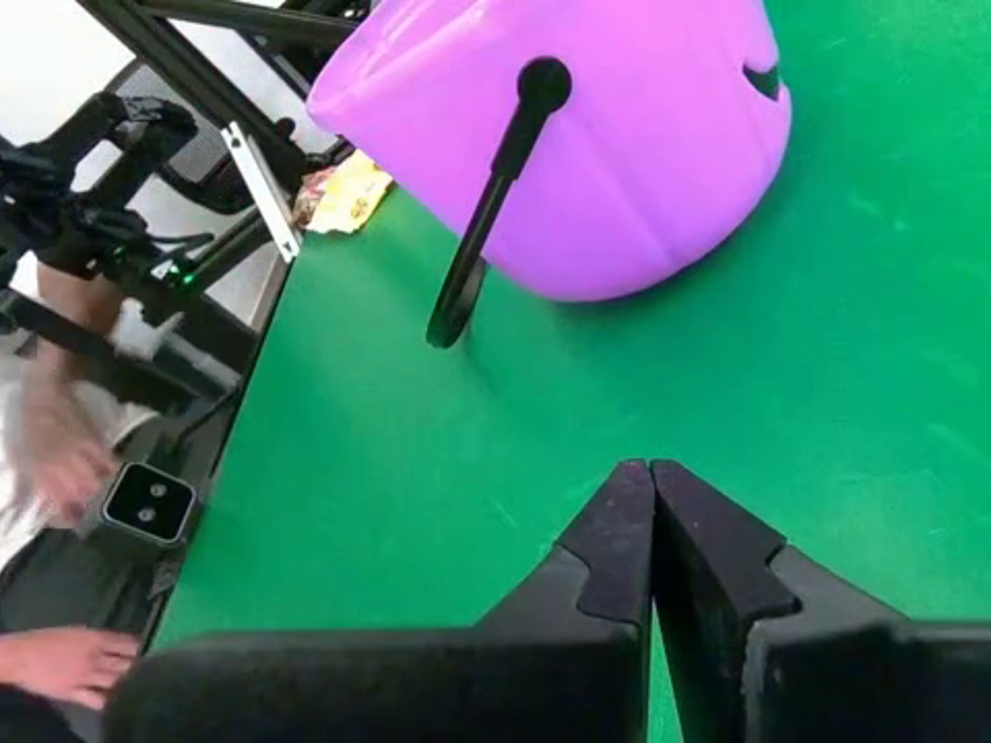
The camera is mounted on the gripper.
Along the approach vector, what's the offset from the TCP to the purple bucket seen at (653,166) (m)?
0.150 m
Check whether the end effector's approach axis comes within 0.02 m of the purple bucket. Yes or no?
no
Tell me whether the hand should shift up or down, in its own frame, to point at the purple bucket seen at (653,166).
up
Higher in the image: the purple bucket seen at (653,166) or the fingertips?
the purple bucket seen at (653,166)
